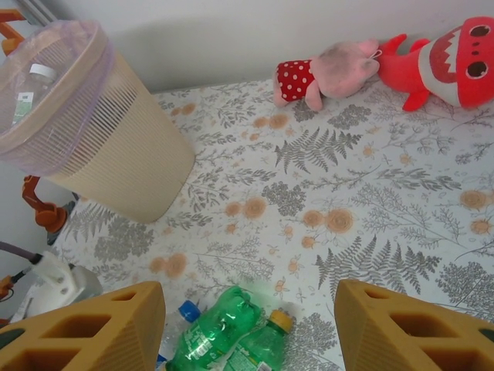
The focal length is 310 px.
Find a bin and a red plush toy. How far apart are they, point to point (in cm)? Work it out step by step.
Bin: at (93, 147), depth ≈ 44.1 cm
Red plush toy: at (444, 66), depth ≈ 43.2 cm
Gap across the image ≈ 52.1 cm
Depth gap = 44.1 - 43.2 = 0.9 cm
Straight-line distance = √(gap across the image² + depth gap²) = √(52.1² + 0.9²) = 52.1 cm
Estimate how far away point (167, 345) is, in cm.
47.0
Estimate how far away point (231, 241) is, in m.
0.518
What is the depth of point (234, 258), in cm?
50.0
